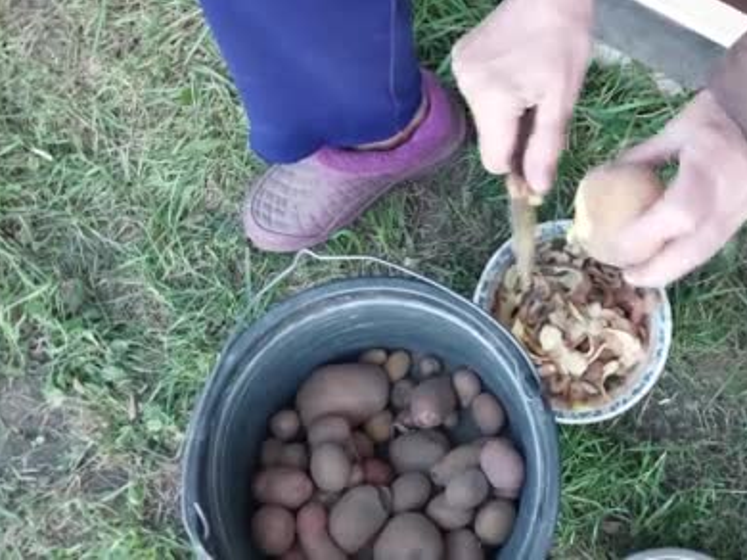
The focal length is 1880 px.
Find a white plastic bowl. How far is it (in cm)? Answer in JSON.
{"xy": [634, 378], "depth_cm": 150.1}
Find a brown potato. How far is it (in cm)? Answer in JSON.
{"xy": [343, 392], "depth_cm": 146.7}
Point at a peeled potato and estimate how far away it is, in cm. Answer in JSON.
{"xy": [611, 206], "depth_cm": 117.6}
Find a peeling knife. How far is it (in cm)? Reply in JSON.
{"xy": [521, 202], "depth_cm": 129.4}
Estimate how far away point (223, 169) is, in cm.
162.7
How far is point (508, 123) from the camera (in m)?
1.19
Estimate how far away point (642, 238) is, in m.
1.16
